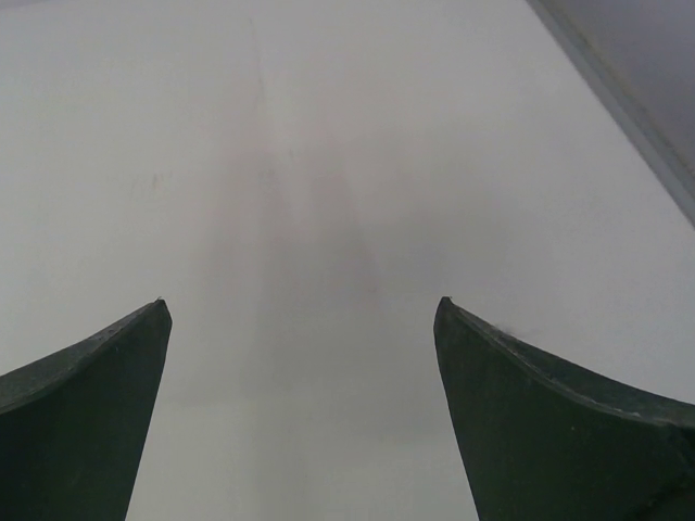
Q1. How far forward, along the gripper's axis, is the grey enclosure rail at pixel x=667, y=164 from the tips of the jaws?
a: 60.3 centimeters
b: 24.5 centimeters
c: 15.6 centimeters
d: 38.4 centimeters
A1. c

